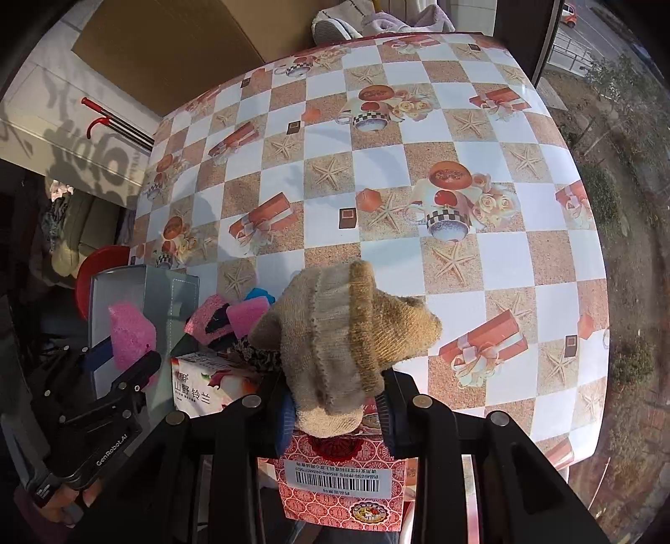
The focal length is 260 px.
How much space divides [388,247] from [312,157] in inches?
6.30

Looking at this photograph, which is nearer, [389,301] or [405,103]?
[389,301]

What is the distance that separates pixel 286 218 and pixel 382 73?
0.934 feet

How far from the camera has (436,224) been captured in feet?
0.858

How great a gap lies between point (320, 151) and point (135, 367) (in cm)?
31.9

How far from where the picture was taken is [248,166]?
0.335 m

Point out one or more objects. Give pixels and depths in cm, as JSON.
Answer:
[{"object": "beige ribbed knit sock", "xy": [347, 335], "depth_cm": 8.3}]

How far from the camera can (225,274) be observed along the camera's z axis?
1.056ft

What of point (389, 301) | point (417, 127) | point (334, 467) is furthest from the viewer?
point (417, 127)

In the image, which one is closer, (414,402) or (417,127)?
(414,402)

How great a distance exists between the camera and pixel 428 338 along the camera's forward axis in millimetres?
88

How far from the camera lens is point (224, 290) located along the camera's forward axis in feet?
1.048

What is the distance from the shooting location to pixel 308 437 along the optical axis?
0.122 m

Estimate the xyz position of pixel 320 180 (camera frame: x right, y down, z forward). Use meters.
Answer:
(-0.021, -0.131, 0.303)

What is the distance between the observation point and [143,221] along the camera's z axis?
15.47 inches

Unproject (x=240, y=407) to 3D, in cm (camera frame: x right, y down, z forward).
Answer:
(-3.2, 3.9, 7.3)

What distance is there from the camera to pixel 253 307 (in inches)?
9.29

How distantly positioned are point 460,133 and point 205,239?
1.255ft
